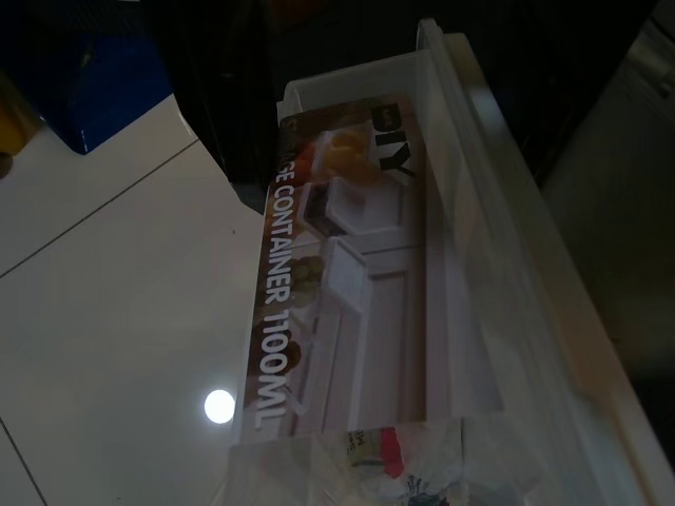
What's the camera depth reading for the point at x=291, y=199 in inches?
3.5 inches

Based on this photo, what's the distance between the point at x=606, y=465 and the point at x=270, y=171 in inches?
3.3 inches

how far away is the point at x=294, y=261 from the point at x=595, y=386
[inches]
2.3 inches

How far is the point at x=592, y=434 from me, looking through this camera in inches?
2.9 inches

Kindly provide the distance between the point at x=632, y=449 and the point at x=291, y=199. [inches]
3.0 inches

